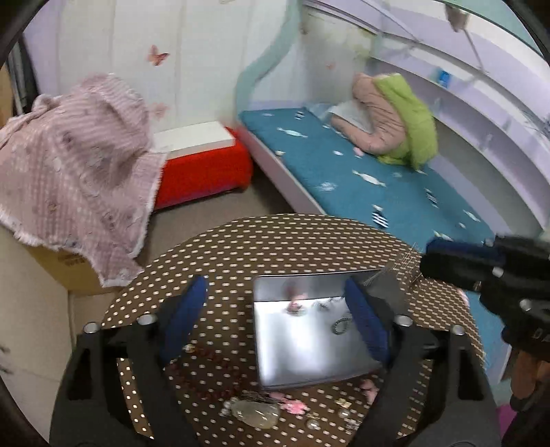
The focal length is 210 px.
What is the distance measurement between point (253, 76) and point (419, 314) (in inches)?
55.35

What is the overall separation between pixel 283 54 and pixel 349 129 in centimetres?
65.8

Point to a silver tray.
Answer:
(309, 344)

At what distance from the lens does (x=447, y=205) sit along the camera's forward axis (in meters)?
0.951

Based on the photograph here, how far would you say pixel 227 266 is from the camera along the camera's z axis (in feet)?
0.793

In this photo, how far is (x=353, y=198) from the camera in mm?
823

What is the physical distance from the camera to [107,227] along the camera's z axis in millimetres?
528

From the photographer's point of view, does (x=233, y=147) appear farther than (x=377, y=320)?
Yes

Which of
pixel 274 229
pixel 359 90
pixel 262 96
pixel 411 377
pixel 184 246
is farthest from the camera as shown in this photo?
pixel 262 96

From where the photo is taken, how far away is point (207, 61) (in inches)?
35.91

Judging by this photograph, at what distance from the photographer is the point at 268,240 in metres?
0.276

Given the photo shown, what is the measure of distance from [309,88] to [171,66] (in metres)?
1.000

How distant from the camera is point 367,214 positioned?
0.773 m

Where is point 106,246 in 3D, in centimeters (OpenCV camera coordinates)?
(-55.1, 8.1, 52.3)

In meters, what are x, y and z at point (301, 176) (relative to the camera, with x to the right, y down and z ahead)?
(0.113, -0.193, 0.882)

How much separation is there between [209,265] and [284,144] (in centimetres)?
91.7

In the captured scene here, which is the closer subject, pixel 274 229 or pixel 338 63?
pixel 274 229

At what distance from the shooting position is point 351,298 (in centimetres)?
10.6

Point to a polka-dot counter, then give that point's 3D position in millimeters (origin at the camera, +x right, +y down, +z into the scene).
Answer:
(309, 237), at (48, 23, 290)
